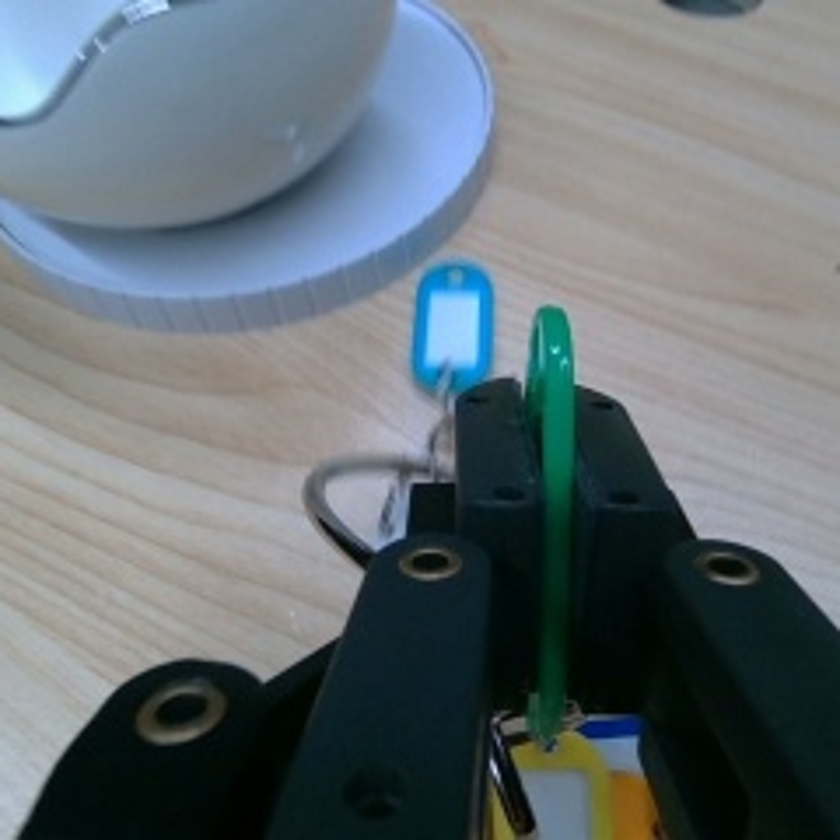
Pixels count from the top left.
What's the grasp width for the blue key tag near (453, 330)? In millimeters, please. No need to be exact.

approximately 21 millimetres

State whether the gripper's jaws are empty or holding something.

The jaws are closed on a thin green item.

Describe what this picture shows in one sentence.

A black robotic gripper holds a green tag on a metal ring with other colourful key tags, above a wooden table where a rounded white object sits on a round white base.

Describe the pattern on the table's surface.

The table has a light wood-grain pattern with wavy streaks.

